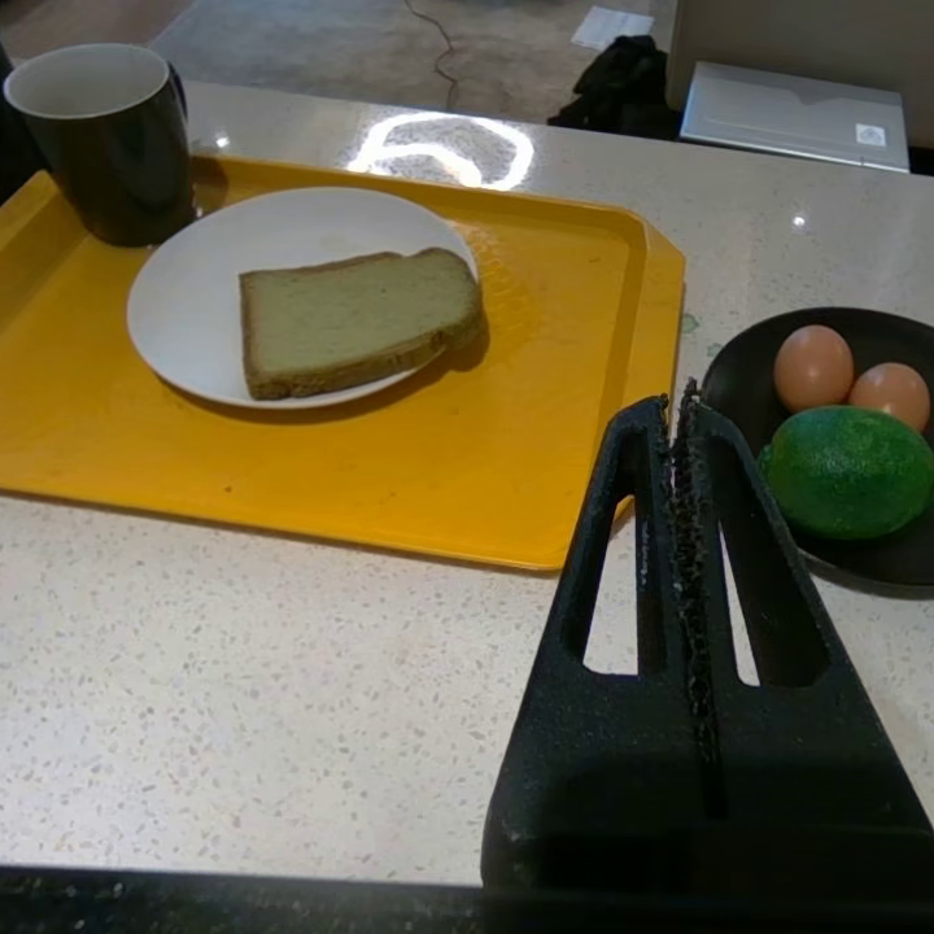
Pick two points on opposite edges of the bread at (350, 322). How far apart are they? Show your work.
Physical span: about 13.2 cm
Edges: (242, 338), (480, 305)
Span in pixels = sqrt((480 - 242)^2 + (338 - 305)^2) = 240 px
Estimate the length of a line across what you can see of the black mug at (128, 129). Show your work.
Physical span: about 9.0 cm
Edges: (53, 175), (183, 97)
Span in pixels = sqrt((183 - 53)^2 + (175 - 97)^2) = 152 px
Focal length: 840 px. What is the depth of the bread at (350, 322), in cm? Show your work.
Depth = focal length * physical span / span in pixels = 840 * 13.2 / 240 = 46.2 cm
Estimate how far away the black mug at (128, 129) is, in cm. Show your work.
Depth = focal length * physical span / span in pixels = 840 * 9.0 / 152 = 49.7 cm
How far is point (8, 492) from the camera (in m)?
0.424
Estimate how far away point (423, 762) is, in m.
0.353
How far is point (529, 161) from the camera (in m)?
0.640
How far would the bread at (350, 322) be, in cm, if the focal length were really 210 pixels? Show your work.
Depth = focal length * physical span / span in pixels = 210 * 13.2 / 240 = 11.6 cm
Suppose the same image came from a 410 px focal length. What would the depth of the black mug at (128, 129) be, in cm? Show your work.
Depth = focal length * physical span / span in pixels = 410 * 9.0 / 152 = 24.3 cm
